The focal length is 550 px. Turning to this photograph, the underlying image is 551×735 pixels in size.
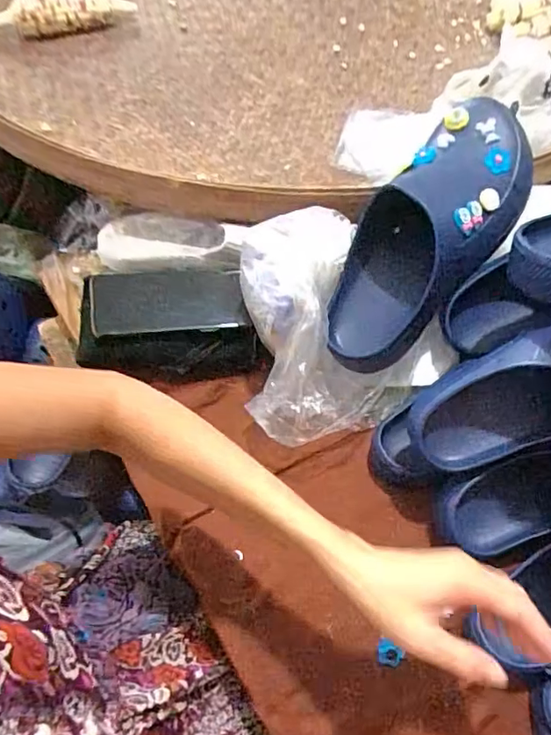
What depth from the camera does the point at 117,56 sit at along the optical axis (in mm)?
940

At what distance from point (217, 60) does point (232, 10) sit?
0.383ft

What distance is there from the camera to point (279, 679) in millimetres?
479

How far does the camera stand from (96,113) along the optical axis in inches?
33.84

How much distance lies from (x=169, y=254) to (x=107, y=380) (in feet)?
1.015

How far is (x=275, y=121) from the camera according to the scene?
863mm

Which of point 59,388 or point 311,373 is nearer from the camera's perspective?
point 59,388

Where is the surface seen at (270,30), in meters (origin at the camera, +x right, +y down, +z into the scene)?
(-0.002, -0.554, 1.002)

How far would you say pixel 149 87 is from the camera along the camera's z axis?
88.7 cm

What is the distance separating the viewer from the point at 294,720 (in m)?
0.458

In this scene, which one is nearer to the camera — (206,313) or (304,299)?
(304,299)

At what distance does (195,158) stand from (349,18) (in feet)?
1.408

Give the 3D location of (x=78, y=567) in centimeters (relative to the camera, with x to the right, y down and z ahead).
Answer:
(-21.4, 22.1, 59.8)

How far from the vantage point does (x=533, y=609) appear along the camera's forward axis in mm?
328

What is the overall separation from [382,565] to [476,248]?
0.344 m

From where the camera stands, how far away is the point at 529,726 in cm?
44.0

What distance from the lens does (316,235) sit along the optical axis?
0.586 m

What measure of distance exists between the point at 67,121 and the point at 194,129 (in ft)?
0.567

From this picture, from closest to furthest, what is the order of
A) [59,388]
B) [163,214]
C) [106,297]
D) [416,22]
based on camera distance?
[59,388] → [106,297] → [163,214] → [416,22]

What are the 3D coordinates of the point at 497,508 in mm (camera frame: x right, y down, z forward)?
(222, 142, 518)

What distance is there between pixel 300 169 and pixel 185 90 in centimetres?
24.6

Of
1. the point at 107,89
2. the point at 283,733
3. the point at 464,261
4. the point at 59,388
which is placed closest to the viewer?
the point at 59,388

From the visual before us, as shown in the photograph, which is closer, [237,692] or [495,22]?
[237,692]
